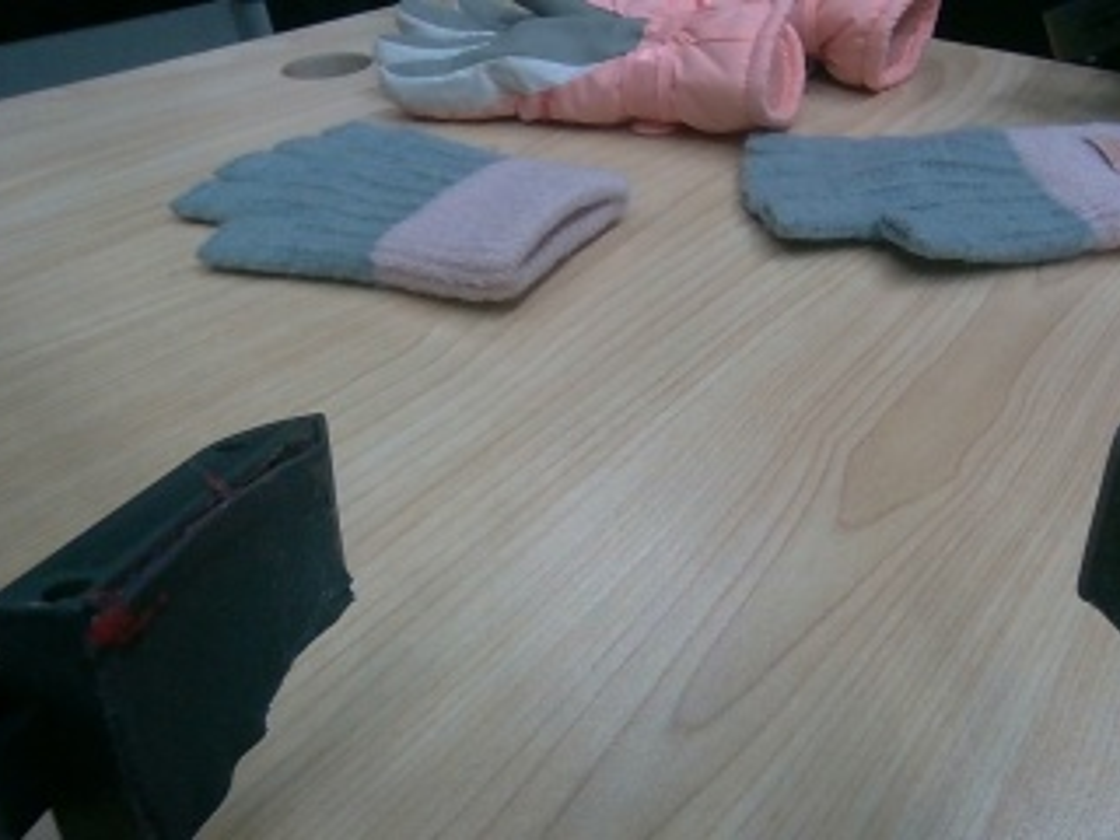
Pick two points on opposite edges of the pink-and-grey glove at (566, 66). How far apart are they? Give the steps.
Physical size ≈ 19.3 cm
Endpoints: (379, 66), (803, 66)
Size in the image = 803 − 379 = 424 px
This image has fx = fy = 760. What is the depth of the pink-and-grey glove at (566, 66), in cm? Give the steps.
Depth = focal length × physical size / size in the image = 760 × 19.3 / 424 = 34.6 cm
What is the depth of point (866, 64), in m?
0.357
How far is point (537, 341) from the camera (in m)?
0.219
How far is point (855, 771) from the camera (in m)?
0.125
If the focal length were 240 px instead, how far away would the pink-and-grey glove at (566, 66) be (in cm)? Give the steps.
Depth = focal length × physical size / size in the image = 240 × 19.3 / 424 = 10.9 cm
